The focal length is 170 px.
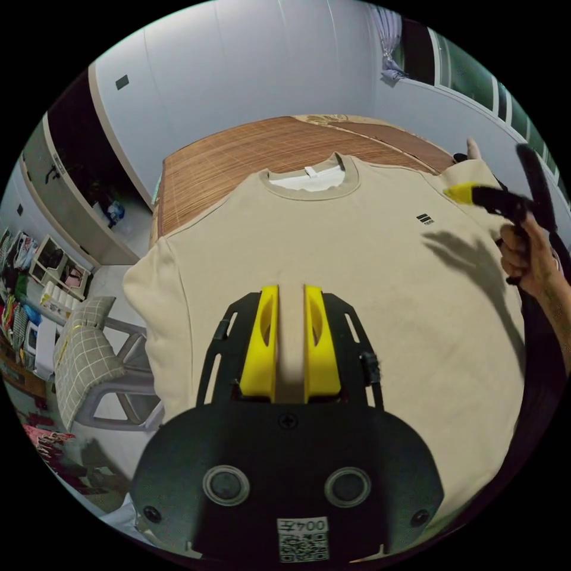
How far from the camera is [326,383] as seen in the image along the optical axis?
65 mm

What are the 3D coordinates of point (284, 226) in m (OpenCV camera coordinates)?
(-0.007, -0.094, 0.237)

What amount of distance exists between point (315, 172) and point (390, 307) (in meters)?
0.322

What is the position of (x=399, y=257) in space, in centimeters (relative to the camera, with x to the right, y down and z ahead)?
(16.0, -4.8, 20.9)

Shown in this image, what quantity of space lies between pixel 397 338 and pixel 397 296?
0.053 metres

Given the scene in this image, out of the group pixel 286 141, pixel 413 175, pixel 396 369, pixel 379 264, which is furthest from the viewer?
pixel 286 141

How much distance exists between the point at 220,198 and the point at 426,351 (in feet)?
1.440

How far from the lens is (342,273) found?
19.8 centimetres

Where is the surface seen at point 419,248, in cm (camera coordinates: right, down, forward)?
(20.9, -6.6, 21.6)

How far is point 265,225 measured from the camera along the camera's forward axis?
240 mm

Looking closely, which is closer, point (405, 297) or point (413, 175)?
point (405, 297)

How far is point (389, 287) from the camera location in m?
0.188

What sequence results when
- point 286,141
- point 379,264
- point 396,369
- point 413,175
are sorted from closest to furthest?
point 396,369, point 379,264, point 413,175, point 286,141

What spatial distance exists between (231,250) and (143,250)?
66.21 inches

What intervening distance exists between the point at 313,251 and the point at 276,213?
9.7 cm

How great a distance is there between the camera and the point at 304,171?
320mm

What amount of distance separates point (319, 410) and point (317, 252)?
0.191m

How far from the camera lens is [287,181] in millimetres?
302

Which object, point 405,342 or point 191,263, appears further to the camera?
point 191,263

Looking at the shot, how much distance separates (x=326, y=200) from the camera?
10.51 inches

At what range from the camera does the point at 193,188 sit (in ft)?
1.178

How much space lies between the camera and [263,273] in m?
0.201

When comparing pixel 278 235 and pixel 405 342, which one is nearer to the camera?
pixel 405 342
